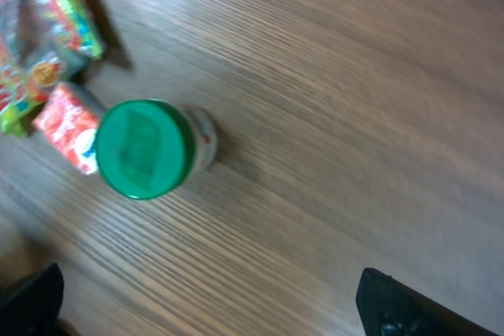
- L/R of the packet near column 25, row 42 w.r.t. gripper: left
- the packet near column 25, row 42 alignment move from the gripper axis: 16.6 cm left and 6.2 cm up
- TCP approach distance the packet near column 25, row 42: 21.9 cm
